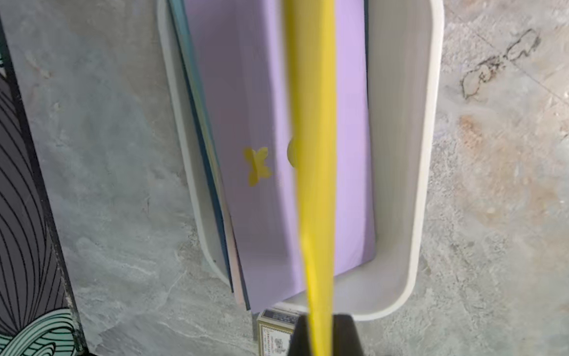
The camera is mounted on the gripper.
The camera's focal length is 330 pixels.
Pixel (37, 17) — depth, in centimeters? 32.1 centimeters
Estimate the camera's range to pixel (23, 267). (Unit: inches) 18.7 inches
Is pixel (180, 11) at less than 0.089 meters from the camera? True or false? false
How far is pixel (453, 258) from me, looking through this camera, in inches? 11.3 inches
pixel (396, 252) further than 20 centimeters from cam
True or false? true
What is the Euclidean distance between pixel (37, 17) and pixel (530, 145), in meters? 0.436 meters
